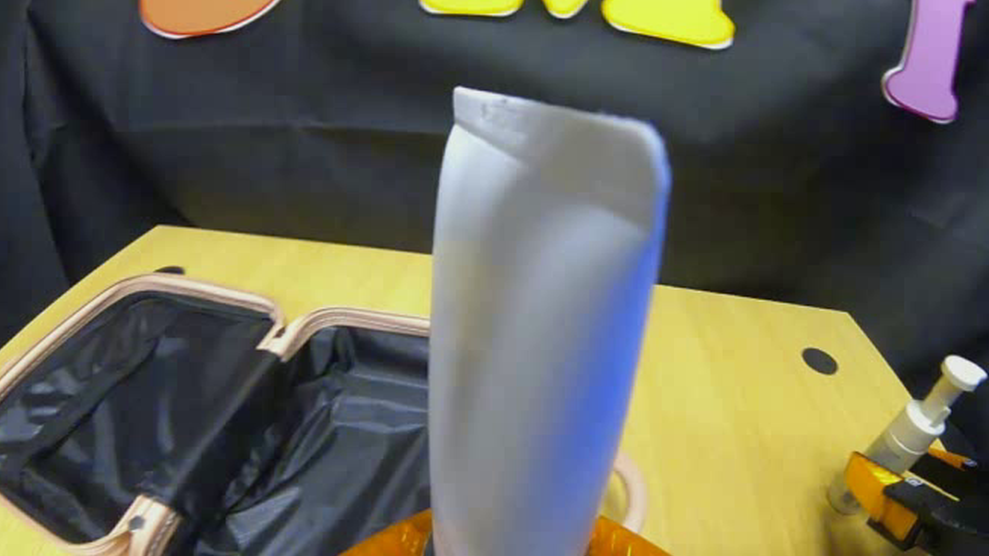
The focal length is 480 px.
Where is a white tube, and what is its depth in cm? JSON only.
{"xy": [553, 193], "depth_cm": 5.7}
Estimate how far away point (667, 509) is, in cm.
32.3
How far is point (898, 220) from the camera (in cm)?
50.9
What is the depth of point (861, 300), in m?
0.598
